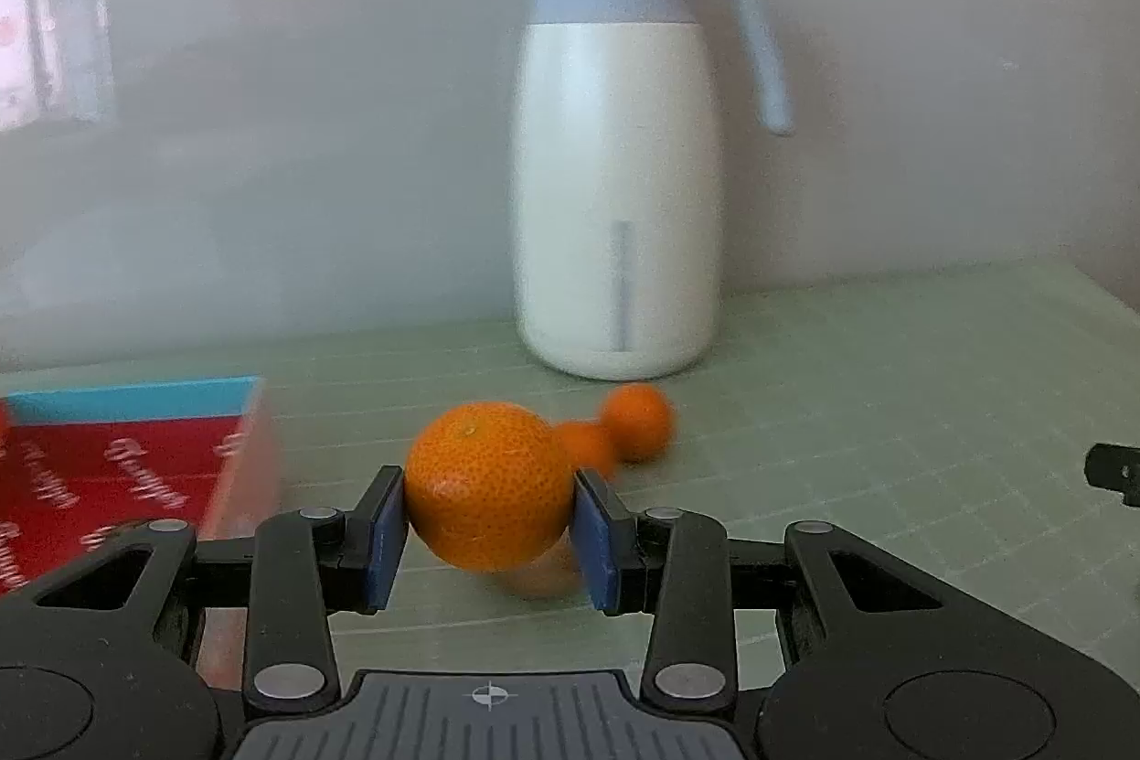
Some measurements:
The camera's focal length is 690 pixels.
**Question:** Would the red-lined box at 51,469 get closer to the centre if the camera's view shifted right?
**Answer:** No

**Question:** Suppose the picture is rotated 270 degrees clockwise. Is the red-lined box at 51,469 then in the bottom or top half?
**Answer:** Bottom

